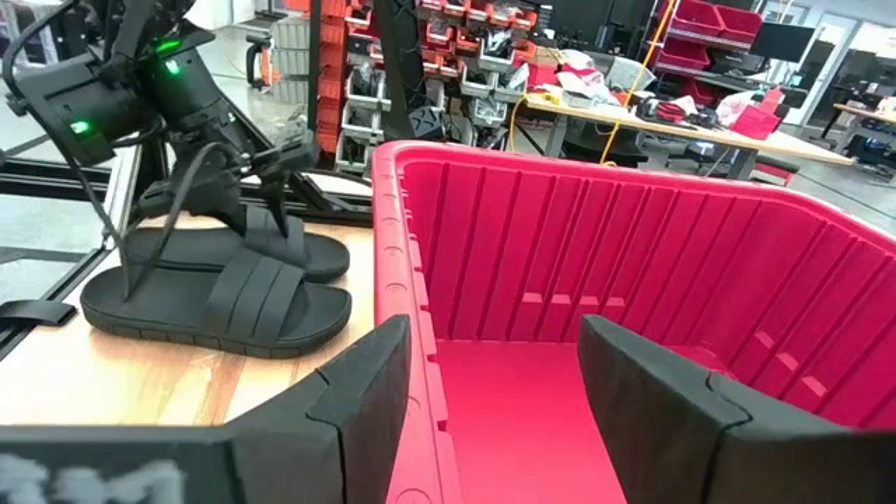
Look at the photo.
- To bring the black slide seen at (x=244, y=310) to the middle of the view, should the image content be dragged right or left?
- right
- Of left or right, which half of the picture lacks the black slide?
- right
